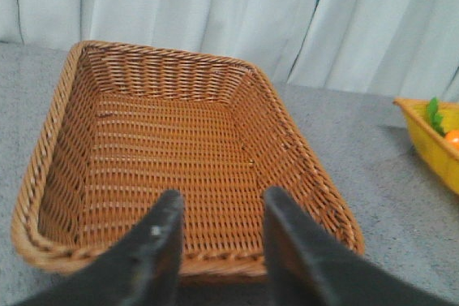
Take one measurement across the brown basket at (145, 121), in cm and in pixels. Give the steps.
Real size: about 24.0 cm
Edges: (32, 154), (325, 172)
Apparent size = sqrt((325 - 32)^2 + (172 - 154)^2) = 294 px
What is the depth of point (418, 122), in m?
0.542
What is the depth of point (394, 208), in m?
0.455
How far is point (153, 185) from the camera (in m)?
0.372
